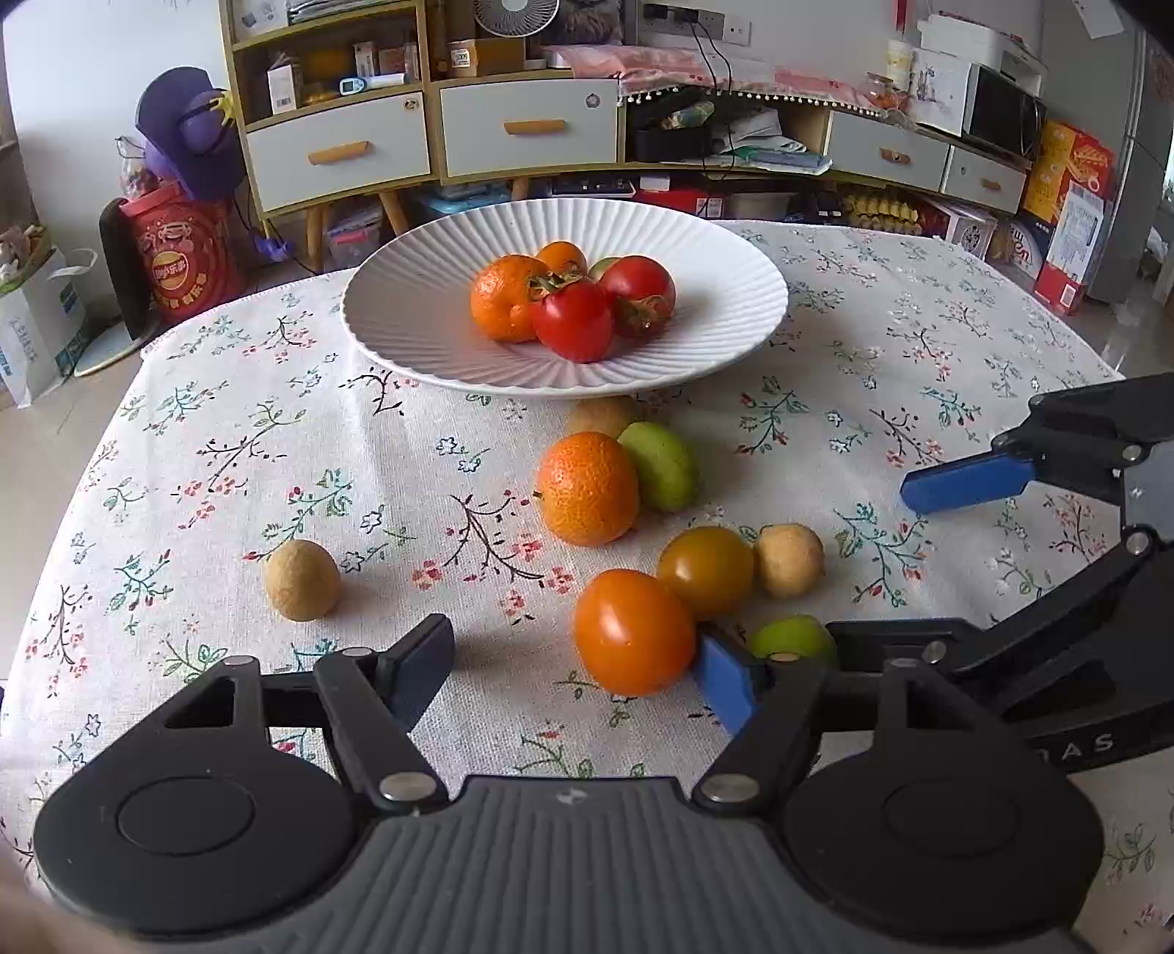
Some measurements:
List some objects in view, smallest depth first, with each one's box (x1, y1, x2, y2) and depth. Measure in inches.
1. green fruit: [747, 615, 838, 665], 5.2 in
2. orange tomato: [574, 569, 696, 696], 5.3 in
3. orange tomato: [657, 526, 755, 621], 6.0 in
4. small tan ball: [263, 539, 341, 622], 6.0 in
5. small tan ball: [756, 524, 824, 599], 6.1 in
6. orange tomato: [536, 432, 640, 547], 6.5 in
7. green fruit: [619, 422, 698, 513], 7.0 in
8. small tan ball: [566, 396, 641, 439], 7.8 in
9. red tomato: [531, 278, 614, 363], 8.2 in
10. red tomato: [600, 255, 676, 341], 8.8 in
11. orange tomato: [470, 255, 548, 343], 8.9 in
12. white plate: [342, 198, 788, 398], 9.4 in
13. orange tomato: [536, 241, 588, 274], 10.3 in
14. red plastic container: [120, 181, 244, 324], 33.5 in

